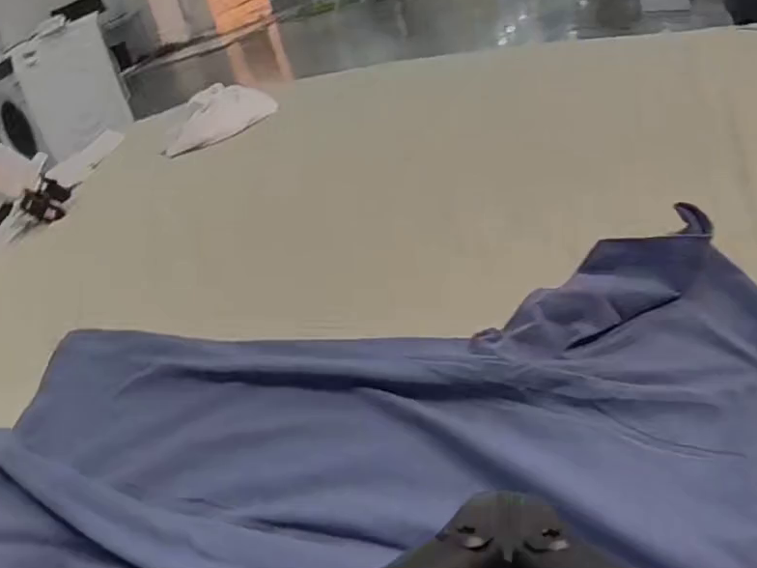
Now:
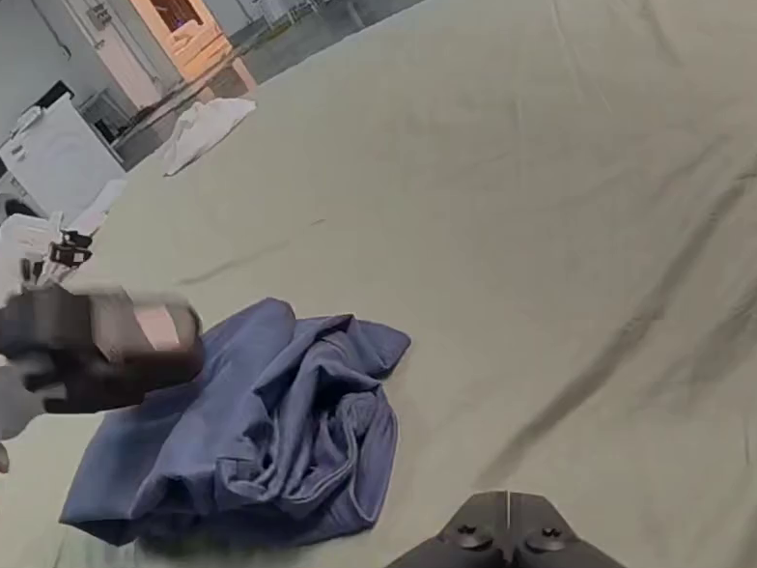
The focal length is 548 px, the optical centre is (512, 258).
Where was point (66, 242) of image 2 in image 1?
[41, 192]
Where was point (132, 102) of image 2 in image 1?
[159, 35]
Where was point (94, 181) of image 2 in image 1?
[95, 109]
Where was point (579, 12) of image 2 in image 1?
[665, 144]
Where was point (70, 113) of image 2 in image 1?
[92, 32]
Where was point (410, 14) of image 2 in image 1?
[468, 64]
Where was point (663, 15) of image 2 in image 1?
out of view
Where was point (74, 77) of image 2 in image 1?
out of view
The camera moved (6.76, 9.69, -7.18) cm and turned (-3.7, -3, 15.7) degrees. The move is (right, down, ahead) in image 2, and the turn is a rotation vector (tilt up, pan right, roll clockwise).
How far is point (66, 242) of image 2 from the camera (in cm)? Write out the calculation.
In image 1: (41, 192)
Lens distortion: too large to triangulate
Depth ≈ 87.3 cm
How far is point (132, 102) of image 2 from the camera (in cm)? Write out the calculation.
In image 1: (159, 35)
Lens distortion: too large to triangulate
Depth ≈ 613.5 cm
